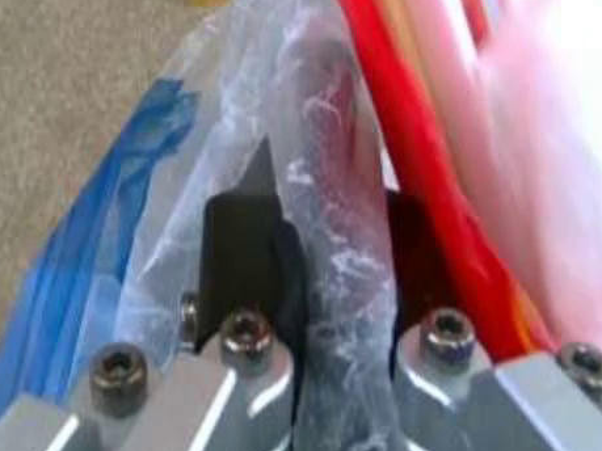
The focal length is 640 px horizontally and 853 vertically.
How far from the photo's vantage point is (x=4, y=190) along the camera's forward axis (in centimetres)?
44.5

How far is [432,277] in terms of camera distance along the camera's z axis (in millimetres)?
120

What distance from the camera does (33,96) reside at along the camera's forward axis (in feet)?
1.638

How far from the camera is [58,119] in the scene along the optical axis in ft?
1.631

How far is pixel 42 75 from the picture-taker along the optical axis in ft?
1.686

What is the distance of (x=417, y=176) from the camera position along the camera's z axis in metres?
0.125

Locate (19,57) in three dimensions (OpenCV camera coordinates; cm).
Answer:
(-24.0, -10.8, 51.3)

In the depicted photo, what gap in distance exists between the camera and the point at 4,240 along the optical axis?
42.6 centimetres

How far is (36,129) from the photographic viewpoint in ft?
1.587

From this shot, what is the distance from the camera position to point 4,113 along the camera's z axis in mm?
479
